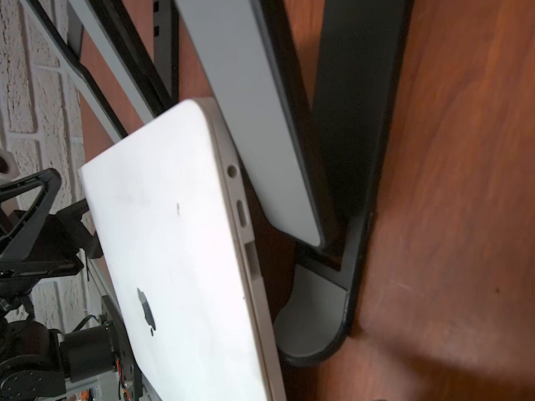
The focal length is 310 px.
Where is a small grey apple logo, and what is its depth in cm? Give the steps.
Position in the image: (146, 310)
Endpoints: (140, 290), (153, 331)
Span in the image = √((153 − 140)² + (331 − 290)²) = 43 px
Real span ≈ 3.0 cm
Distance from the camera = focal length × real span ÷ span in the image = 310 × 3.0 ÷ 43 = 21.6 cm
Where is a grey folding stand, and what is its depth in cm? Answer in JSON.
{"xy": [300, 145], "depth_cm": 7.8}
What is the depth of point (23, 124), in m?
0.569
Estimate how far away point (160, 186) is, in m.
0.140
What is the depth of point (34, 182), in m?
0.278
